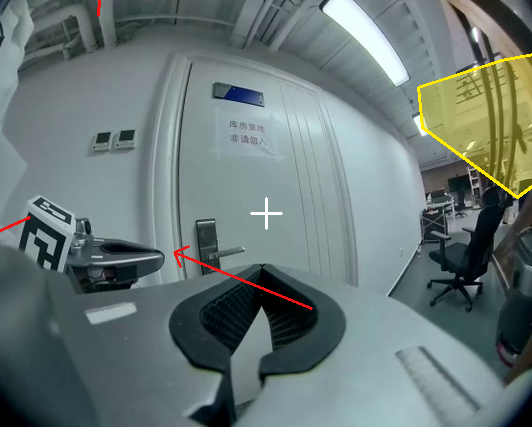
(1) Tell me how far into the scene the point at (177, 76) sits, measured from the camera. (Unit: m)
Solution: Approximately 0.448 m.
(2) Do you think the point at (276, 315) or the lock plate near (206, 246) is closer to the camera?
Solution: The point at (276, 315), it seems.
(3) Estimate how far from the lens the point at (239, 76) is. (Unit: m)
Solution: Around 0.597 m.
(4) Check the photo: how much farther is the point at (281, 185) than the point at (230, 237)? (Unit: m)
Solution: Something like 0.116 m.
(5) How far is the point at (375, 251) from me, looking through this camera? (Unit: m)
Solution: I'd estimate 1.030 m.
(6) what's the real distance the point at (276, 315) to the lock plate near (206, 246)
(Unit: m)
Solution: Somewhere around 0.466 m.
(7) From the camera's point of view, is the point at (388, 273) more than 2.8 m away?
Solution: no
